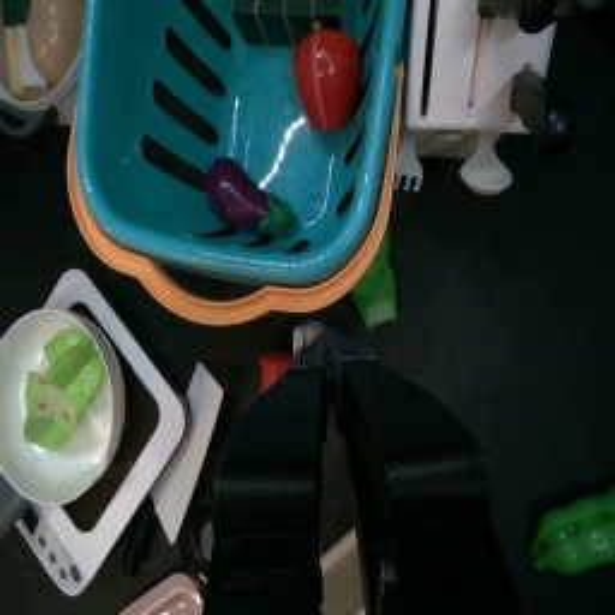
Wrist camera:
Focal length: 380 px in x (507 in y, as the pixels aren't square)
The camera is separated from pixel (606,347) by 11.2in.
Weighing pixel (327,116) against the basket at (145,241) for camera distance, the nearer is the basket at (145,241).
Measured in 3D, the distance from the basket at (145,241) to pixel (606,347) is 13.3in.
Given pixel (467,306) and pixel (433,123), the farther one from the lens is pixel (467,306).
